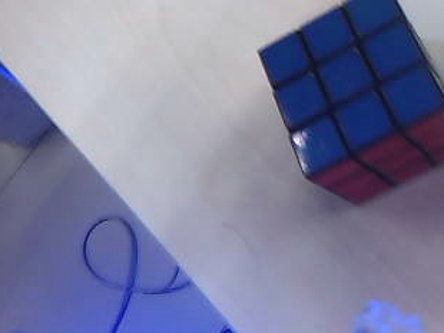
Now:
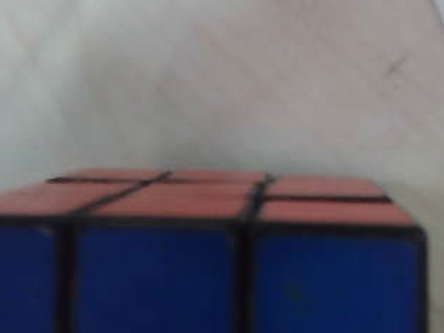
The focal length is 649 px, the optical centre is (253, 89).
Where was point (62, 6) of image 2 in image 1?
[202, 45]
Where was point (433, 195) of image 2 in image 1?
hidden
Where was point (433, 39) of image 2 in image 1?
hidden
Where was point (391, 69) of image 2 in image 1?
hidden
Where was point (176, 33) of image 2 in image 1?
[258, 45]
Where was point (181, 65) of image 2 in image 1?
hidden
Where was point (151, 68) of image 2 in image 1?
[246, 61]
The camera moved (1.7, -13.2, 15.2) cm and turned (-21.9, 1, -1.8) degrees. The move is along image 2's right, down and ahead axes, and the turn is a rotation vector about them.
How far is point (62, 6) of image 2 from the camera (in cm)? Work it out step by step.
Match in image 1: (202, 45)
Lens distortion: small
Corrected for the turn = (202, 45) rotated by (21.9, -1, 1.8) degrees = (190, -227)
Parallax in y = -227 − 6 = -233 px
Pixels from centre = -227 − 89 = -316 px
Depth = (focal length × move down − pixels from centre × move ahead) / parallax = (649 × (-13.2) − (-316) × 15.2) / (-233) = (-8566.8 − (-4803.2)) / (-233) = -3763.6 / (-233) = 16.2 cm
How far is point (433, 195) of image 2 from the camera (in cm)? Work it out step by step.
Match in image 1: hidden, so can't triangulate
Depth by eye ≈ 12.3 cm
